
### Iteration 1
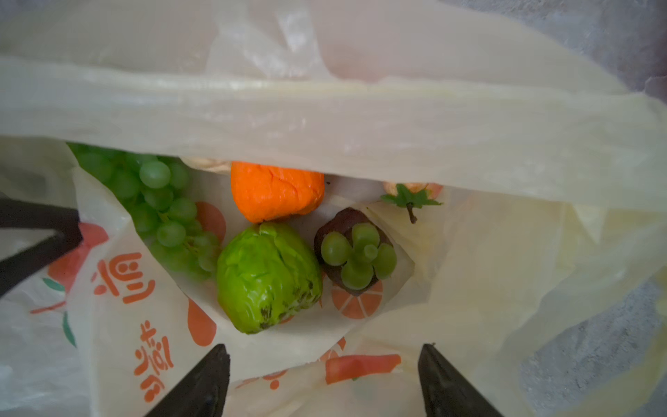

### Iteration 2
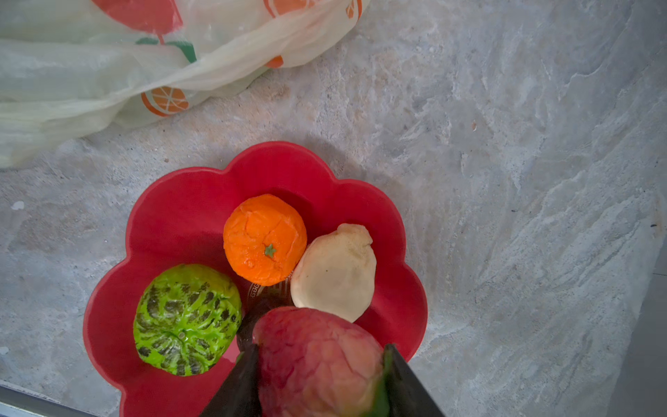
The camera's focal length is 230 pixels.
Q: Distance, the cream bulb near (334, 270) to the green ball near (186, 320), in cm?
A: 10.4 cm
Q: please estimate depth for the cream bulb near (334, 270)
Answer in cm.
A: 17.5 cm
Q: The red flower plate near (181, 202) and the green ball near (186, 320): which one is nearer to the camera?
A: the green ball
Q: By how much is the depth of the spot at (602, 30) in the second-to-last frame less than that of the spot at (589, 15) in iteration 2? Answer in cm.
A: 5.6 cm
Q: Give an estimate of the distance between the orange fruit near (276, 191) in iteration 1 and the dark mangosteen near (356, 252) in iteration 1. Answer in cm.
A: 6.3 cm
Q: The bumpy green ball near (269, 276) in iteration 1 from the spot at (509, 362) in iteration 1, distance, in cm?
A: 22.5 cm
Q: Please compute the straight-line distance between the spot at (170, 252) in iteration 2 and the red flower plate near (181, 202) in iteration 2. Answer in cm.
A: 4.1 cm
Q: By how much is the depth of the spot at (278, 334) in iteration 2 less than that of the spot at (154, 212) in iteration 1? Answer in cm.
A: 7.9 cm
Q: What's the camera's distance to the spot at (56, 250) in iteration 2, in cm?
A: 20.1 cm
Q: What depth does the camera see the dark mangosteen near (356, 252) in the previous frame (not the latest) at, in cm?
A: 15.3 cm
